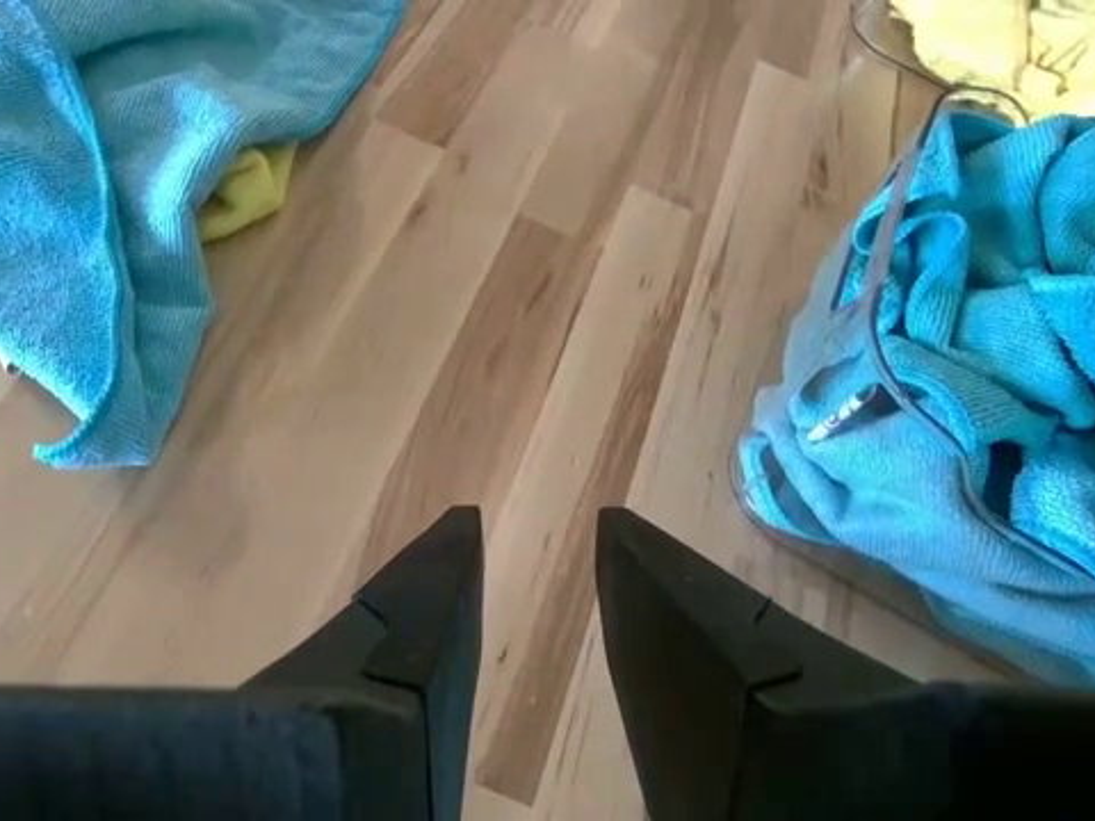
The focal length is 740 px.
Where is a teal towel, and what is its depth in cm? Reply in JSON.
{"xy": [1045, 286], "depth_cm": 22.6}
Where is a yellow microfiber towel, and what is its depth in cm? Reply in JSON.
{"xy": [1080, 55], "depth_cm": 41.9}
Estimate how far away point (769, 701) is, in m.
0.057
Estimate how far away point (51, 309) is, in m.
0.255
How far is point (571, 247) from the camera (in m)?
0.343
